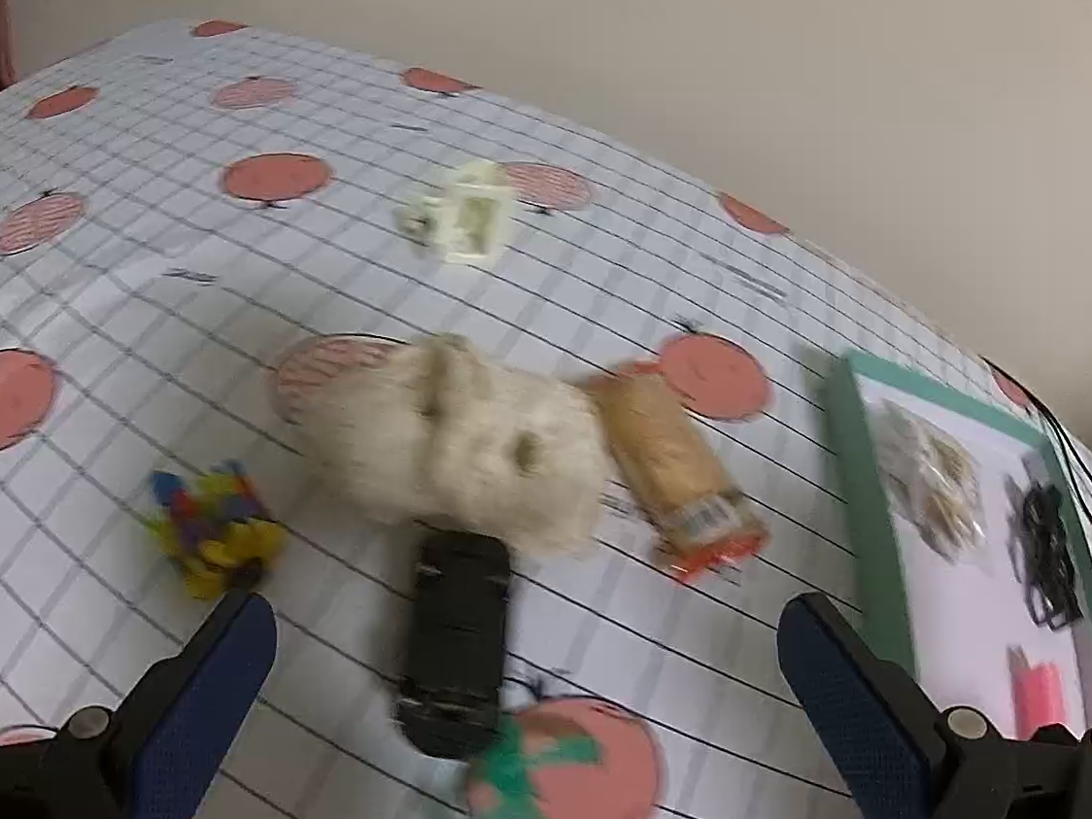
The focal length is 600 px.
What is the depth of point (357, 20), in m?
0.47
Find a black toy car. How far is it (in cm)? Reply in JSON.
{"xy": [453, 667], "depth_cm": 16.4}
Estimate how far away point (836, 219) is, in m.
0.43
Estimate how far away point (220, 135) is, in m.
0.34
